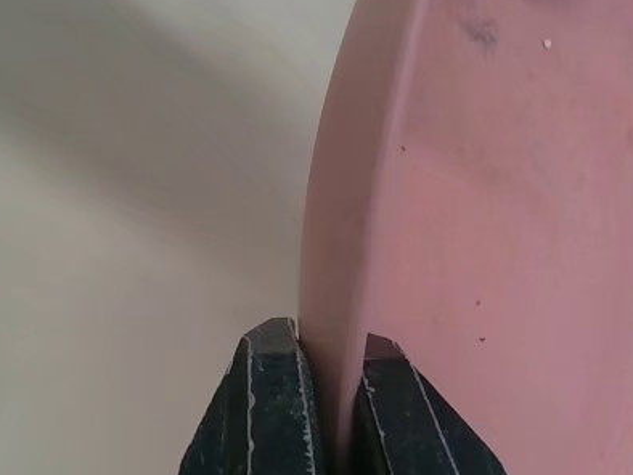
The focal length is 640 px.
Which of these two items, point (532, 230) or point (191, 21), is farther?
point (191, 21)

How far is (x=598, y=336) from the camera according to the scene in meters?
0.177

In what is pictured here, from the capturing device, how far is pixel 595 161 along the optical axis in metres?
0.172

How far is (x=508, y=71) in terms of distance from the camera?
0.144 m

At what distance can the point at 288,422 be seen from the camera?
66 millimetres

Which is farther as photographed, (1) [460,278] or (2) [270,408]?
(1) [460,278]

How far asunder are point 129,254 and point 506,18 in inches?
4.71

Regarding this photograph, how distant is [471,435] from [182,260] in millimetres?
151

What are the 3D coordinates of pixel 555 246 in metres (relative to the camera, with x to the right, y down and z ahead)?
(0.058, 0.002, 0.161)

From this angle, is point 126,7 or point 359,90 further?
point 126,7

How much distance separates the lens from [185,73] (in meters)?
0.232

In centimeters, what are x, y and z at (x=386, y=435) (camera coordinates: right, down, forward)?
(0.7, 2.1, 6.7)

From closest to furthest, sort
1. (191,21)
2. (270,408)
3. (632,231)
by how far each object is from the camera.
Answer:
(270,408) < (632,231) < (191,21)

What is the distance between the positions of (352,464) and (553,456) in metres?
0.111

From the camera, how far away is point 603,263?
0.585 ft

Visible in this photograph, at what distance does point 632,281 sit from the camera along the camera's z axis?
0.614 ft

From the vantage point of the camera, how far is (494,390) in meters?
0.142

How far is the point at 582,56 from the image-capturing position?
163mm

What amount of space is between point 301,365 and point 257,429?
0.038 ft

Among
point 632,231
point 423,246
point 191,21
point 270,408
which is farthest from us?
point 191,21

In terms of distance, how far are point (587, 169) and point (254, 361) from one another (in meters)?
0.127

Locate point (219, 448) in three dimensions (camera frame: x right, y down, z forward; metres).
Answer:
(-0.010, 0.022, 0.065)
